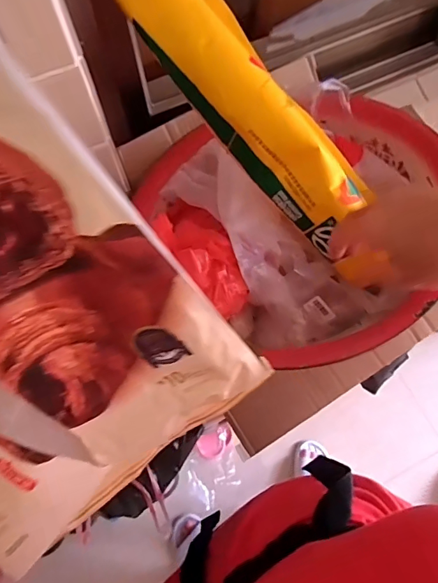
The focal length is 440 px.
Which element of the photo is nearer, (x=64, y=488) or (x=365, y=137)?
(x=64, y=488)

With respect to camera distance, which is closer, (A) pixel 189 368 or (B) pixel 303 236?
(A) pixel 189 368

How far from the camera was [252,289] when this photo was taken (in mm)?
451

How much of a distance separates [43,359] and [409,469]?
124.8cm

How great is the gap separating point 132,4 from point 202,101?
0.102 m

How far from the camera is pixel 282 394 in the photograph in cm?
50.2

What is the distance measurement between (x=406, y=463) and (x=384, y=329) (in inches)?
40.35

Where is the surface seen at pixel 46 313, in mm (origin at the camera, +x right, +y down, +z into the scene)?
(-91, 12, 233)

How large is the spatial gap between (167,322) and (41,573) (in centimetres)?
98.5

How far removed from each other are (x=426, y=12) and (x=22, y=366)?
2.486 feet

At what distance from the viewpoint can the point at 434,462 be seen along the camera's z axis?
1.228 metres

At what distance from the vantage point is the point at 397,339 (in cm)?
50.3

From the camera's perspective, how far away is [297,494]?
45.3cm

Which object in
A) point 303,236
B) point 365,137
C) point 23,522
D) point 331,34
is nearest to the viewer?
point 23,522

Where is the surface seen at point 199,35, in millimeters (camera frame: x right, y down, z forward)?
(-18, -235, 401)

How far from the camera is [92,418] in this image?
265 millimetres

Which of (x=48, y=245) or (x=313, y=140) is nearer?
(x=48, y=245)

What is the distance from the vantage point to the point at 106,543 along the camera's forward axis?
1.043 metres

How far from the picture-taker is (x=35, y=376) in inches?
9.74

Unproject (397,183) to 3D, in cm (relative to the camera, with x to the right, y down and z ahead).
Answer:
(20.0, -12.1, 48.5)

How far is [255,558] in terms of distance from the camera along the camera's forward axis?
14.71 inches

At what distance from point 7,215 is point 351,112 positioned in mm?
444

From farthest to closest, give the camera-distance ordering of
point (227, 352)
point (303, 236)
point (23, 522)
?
point (303, 236), point (23, 522), point (227, 352)
